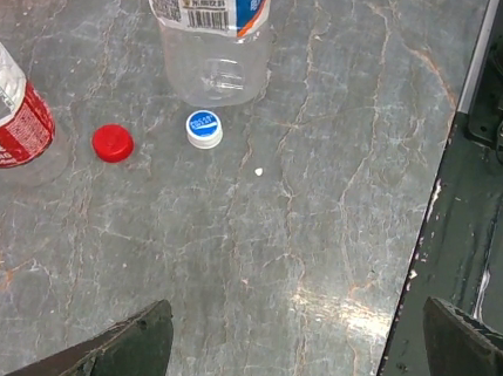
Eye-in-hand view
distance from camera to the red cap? approx. 38.2 cm
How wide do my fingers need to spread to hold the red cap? approx. 3.2 cm
